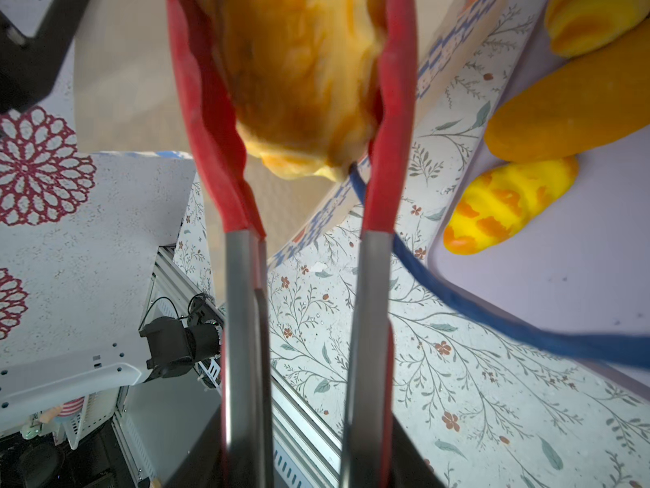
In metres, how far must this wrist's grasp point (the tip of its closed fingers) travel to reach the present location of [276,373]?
0.41

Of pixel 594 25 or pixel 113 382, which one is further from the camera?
pixel 113 382

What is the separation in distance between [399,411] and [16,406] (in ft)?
1.43

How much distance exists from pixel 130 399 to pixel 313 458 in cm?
65.3

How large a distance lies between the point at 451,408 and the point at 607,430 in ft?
0.40

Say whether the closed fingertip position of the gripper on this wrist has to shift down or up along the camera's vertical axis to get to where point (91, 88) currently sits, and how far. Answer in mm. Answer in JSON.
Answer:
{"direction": "up", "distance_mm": 131}

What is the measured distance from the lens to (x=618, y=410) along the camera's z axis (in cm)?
25.4

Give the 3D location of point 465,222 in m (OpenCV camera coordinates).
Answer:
(0.139, -0.020, 0.283)

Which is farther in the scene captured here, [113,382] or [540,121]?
[113,382]

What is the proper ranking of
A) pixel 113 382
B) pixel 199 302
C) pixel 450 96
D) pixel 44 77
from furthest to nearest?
pixel 199 302 → pixel 113 382 → pixel 450 96 → pixel 44 77

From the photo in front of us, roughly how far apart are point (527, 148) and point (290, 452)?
0.49 meters

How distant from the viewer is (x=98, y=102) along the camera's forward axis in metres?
0.15

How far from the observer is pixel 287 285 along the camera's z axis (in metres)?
0.45

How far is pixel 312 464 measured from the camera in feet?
1.36

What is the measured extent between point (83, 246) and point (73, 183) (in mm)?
135

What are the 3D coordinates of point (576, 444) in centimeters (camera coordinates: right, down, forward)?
(22.4, 16.8, 26.7)

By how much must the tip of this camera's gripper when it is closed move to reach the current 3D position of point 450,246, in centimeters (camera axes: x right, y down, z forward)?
(13.9, -4.6, 20.1)

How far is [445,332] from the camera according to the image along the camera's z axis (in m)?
0.33

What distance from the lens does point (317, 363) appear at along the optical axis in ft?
1.37

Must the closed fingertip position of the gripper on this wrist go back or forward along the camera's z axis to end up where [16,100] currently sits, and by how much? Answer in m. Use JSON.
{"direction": "forward", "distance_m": 0.018}

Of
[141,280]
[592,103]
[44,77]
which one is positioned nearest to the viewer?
[44,77]

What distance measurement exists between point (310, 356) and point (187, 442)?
411mm

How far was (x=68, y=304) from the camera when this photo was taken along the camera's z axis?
1.907ft

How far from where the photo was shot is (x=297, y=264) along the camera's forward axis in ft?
1.46

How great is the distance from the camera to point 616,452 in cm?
25.4

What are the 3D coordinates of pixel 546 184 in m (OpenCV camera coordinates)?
(0.195, -0.050, 0.256)

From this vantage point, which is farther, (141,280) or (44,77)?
(141,280)
